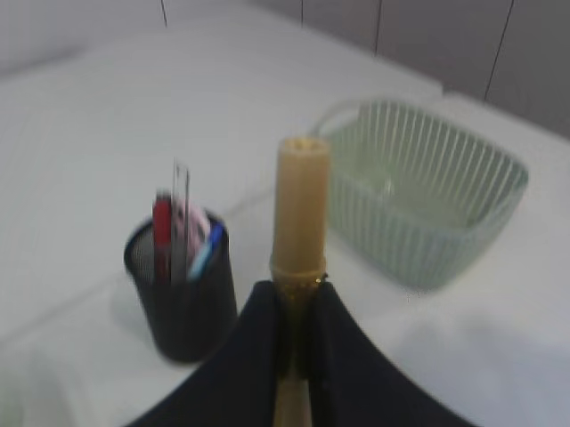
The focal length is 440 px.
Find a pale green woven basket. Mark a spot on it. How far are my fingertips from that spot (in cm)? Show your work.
Where the fingertips would meet: at (293, 314), depth ~ 12.0 cm
Pale green woven basket: at (424, 191), depth ~ 47.2 cm
Forward = object depth - fingertip depth = 47.2 - 12.0 = 35.2 cm
Right of the fingertips ~ 14.7 cm
Down from the fingertips ~ -4.0 cm
Distance = sqrt(forward**2 + right**2 + down**2) = sqrt(35.2**2 + 14.7**2 + (-4.0)**2) = 38.4 cm
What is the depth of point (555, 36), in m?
1.013
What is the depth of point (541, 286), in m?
0.404
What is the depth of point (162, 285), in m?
0.296
